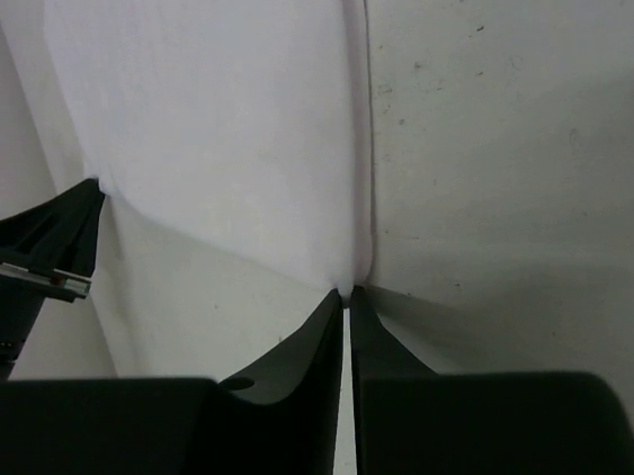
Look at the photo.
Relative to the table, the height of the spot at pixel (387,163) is 0.000m.
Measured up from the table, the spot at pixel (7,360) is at 0.101m.
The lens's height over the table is 0.091m.
